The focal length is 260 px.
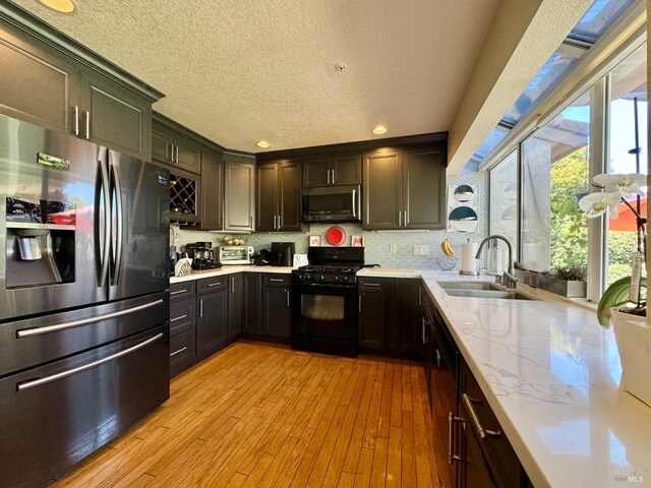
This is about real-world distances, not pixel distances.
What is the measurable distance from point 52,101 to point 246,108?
121cm

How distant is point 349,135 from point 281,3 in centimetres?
164

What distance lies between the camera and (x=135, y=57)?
1598mm

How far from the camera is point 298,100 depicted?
207cm

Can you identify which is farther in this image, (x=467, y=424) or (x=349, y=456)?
(x=349, y=456)

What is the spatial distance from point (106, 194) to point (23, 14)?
3.07 ft

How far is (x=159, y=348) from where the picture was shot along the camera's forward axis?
1.80 metres

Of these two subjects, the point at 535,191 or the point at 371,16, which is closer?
the point at 371,16

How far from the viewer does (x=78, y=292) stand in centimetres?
134

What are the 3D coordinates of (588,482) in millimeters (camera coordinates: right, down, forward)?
(369, 335, 359)

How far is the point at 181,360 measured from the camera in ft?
7.57

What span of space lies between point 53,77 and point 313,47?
1.47m

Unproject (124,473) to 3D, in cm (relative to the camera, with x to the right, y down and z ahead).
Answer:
(-105, 120, 134)

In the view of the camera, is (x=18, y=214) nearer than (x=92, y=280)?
Yes

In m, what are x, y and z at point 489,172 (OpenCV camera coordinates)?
(1.90, -0.83, 2.96)

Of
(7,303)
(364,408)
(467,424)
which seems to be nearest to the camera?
(467,424)

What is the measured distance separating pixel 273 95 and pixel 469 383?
2.18 meters

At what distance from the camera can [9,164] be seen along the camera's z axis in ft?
3.65

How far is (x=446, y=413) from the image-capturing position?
3.99 feet

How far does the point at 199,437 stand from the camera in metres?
1.59

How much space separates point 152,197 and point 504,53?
2.16 m

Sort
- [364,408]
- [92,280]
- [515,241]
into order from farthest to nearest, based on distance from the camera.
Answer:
[515,241] > [364,408] > [92,280]

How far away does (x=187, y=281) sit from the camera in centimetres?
236
